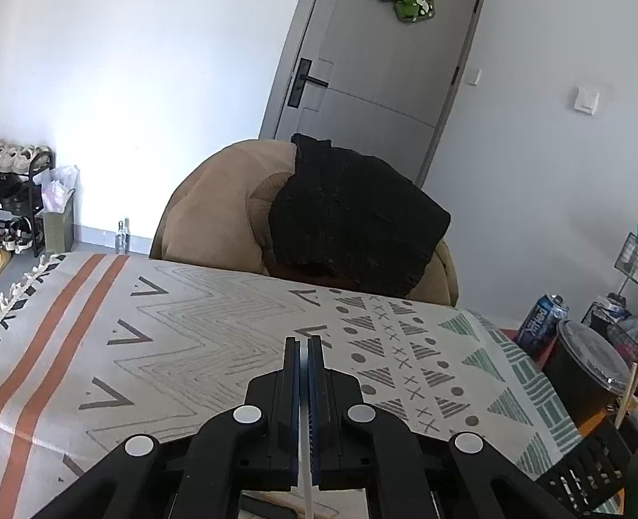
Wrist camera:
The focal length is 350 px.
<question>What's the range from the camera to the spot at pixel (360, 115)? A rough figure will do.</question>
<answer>154 cm.</answer>
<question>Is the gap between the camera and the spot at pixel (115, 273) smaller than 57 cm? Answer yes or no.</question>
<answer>Yes.</answer>
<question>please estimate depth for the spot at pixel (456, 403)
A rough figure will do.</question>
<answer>35 cm.</answer>
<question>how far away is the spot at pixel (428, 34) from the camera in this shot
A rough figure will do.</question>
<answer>137 cm.</answer>
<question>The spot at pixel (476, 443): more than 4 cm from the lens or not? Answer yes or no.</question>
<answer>Yes.</answer>
